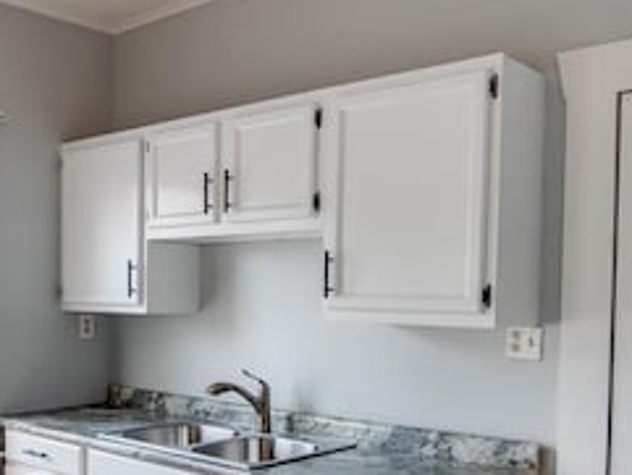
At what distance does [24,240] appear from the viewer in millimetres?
3500

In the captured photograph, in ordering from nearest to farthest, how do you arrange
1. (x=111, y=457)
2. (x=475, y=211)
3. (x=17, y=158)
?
(x=475, y=211) < (x=111, y=457) < (x=17, y=158)

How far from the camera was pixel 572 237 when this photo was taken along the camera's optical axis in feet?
8.18

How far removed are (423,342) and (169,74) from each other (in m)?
1.77

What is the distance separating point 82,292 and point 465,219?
6.09 feet

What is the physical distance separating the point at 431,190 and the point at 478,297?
349 millimetres

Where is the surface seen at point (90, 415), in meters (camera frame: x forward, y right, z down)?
(3.39, -1.00, 0.78)

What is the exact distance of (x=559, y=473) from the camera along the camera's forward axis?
2.45 meters

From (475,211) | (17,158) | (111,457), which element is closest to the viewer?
(475,211)

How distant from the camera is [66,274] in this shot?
358 centimetres

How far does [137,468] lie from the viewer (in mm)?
2741

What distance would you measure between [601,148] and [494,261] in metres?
0.47

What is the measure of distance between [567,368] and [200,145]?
1.51 m

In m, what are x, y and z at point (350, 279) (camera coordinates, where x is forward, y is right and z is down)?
(2.60, 0.10, 0.14)

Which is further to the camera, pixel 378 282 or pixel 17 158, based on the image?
pixel 17 158

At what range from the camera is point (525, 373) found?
8.39 ft

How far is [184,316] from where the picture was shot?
3.53 m

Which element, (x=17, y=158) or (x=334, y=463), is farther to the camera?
(x=17, y=158)

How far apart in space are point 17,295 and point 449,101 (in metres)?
2.08

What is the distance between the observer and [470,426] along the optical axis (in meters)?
2.64

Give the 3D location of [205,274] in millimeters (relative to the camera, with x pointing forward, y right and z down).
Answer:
(3458, -483, 167)

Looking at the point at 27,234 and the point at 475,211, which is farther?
the point at 27,234

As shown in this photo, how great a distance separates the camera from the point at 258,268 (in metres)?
3.27
